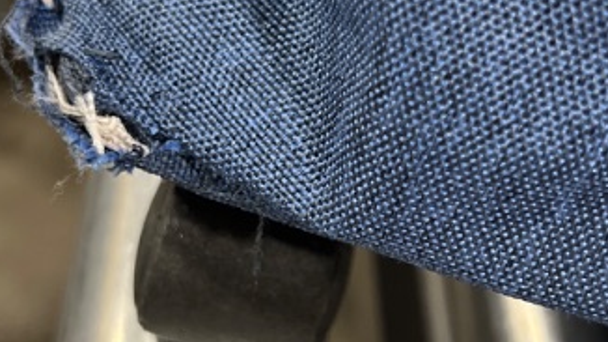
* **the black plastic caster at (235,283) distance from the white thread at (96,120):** 43 mm
